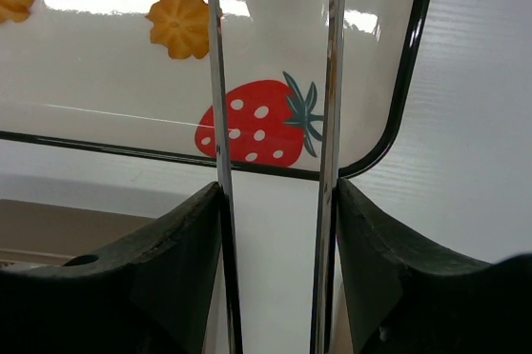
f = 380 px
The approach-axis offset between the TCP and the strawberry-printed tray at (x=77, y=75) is 10.5 cm.
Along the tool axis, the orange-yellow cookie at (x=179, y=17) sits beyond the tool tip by 12.1 cm.
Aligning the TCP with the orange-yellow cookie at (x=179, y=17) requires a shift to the left.
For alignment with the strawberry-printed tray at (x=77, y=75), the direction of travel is left.
